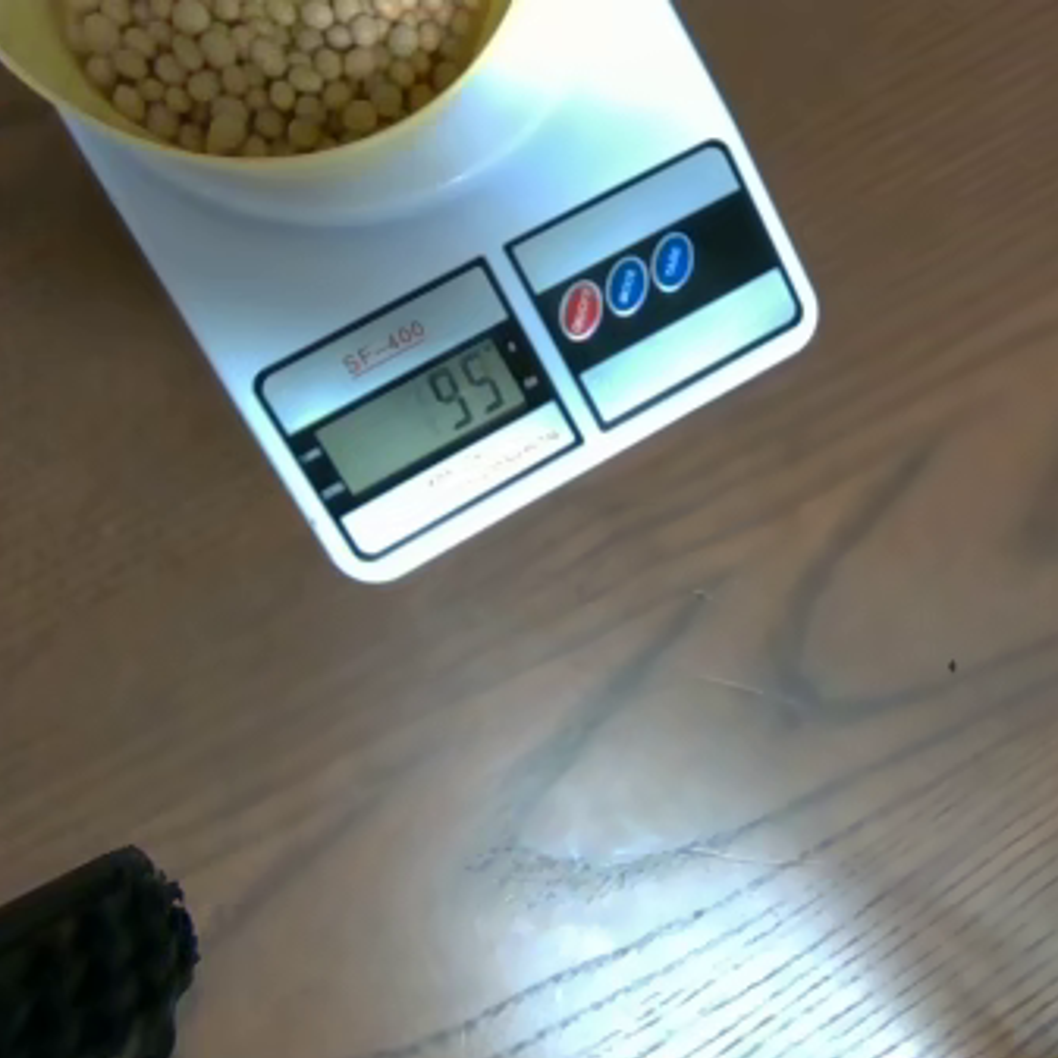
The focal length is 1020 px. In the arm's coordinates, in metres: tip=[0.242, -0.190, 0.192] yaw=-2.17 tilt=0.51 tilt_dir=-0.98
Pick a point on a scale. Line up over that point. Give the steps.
Scale: pixel (463, 343)
Where the gripper would land: (524, 693)
Offset right in the image ≈ -0.019 m
Offset up in the image ≈ 0.095 m
Image right, in the arm's axes = (cos(yaw), sin(yaw)) = (cos(-2.17), sin(-2.17)) = (-0.564, -0.826)
Image up, in the arm's axes = (-sin(yaw), cos(yaw)) = (0.826, -0.564)
Move = offset right × image right + offset up × image up = -0.019 × (-0.564, -0.826) + 0.095 × (0.826, -0.564) = (0.089, -0.038) m
New position = tip + move = (0.242, -0.190) + (0.089, -0.038) = (0.331, -0.228) m
Distance to move = √(0.089² + (-0.038)²) = 0.097 m
Lined up to begin with (within 0.02 m)? 0.097 ≥ 0.02, so no
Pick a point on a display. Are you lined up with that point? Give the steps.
Display: pixel (444, 406)
Where the gripper would land: (524, 693)
Offset right in the image ≈ -0.023 m
Offset up in the image ≈ 0.079 m
Image right, in the arm's axes = (cos(yaw), sin(yaw)) = (cos(-2.17), sin(-2.17)) = (-0.564, -0.826)
Image up, in the arm's axes = (-sin(yaw), cos(yaw)) = (0.826, -0.564)
Move = offset right × image right + offset up × image up = -0.023 × (-0.564, -0.826) + 0.079 × (0.826, -0.564) = (0.078, -0.026) m
New position = tip + move = (0.242, -0.190) + (0.078, -0.026) = (0.320, -0.216) m
Distance to move = √(0.078² + (-0.026)²) = 0.082 m
Lined up (within 0.02 m)? 0.082 ≥ 0.02, so no
